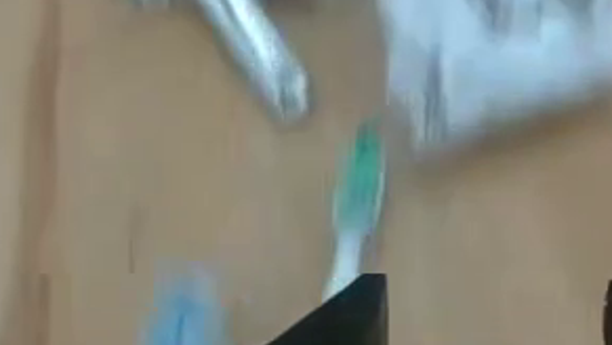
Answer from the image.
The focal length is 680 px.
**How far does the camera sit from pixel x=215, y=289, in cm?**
19.3cm.

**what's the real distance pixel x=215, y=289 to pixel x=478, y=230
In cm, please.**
7.5cm.

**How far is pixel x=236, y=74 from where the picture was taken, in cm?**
23.7cm.

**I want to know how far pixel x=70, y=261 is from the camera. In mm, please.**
205mm.

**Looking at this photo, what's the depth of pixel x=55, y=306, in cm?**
19.8cm.

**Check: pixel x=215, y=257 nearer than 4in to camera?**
No.

